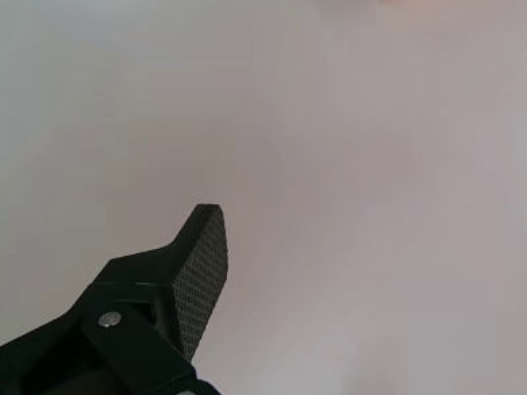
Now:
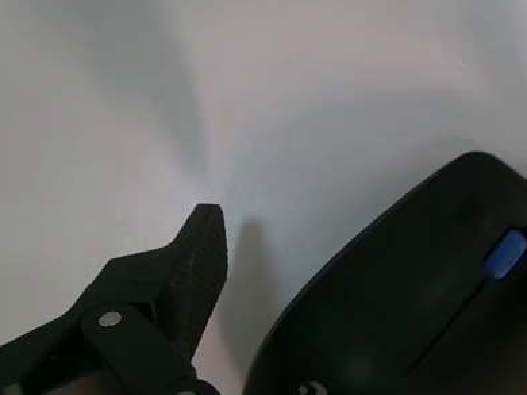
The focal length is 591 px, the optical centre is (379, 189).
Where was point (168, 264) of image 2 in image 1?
on the gripper
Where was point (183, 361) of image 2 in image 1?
on the gripper
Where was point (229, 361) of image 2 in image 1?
out of view
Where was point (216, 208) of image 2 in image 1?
on the gripper
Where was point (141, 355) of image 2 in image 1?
on the gripper
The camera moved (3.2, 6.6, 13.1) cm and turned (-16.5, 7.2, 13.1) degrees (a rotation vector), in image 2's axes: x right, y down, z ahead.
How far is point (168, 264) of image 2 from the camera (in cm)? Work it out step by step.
Same point in image 1: it moves with the camera, so can't triangulate
Depth by eye: about 11.6 cm
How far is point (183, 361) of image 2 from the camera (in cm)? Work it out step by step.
Same point in image 1: it moves with the camera, so can't triangulate
Depth by eye: about 8.8 cm
